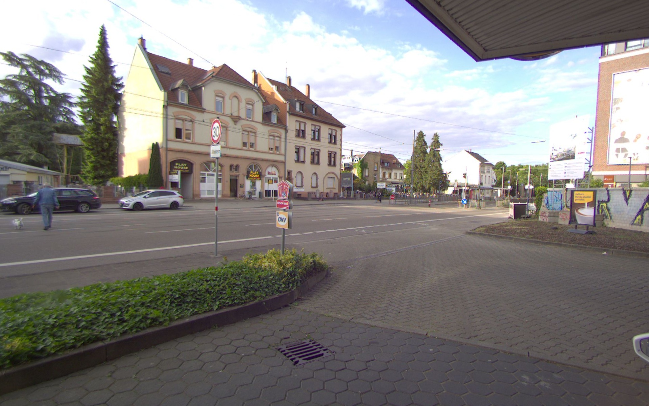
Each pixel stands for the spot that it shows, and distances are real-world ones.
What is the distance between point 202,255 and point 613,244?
10.8 m

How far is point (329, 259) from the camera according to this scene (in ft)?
27.6

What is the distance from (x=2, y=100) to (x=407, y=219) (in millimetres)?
77662

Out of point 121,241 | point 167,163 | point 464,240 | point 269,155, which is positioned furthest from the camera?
point 269,155

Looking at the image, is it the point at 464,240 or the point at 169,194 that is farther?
the point at 169,194

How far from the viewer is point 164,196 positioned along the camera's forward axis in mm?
25342

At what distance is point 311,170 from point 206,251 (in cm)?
4068

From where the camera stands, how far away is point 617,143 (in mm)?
31709

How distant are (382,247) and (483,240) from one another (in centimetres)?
392

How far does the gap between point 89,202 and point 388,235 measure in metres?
19.8

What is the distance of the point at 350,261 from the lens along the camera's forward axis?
826cm

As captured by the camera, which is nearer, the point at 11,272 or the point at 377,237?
the point at 11,272

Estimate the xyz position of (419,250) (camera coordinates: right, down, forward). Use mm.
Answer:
(2645, 1238, 9475)

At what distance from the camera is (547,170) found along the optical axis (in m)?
19.2

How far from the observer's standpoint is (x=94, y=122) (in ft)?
128

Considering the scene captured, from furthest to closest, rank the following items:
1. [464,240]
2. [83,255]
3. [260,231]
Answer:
[260,231]
[464,240]
[83,255]

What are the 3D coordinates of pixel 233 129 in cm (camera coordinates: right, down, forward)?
(-1084, -841, 3848)

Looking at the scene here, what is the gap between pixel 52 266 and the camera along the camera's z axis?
7.12 meters

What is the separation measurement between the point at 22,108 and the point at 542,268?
80.6m

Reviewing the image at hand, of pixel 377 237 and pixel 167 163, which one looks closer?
pixel 377 237

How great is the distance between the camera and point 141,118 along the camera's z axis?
3523 cm

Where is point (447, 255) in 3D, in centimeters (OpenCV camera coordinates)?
(317, 126, 878)

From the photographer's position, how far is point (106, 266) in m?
6.85
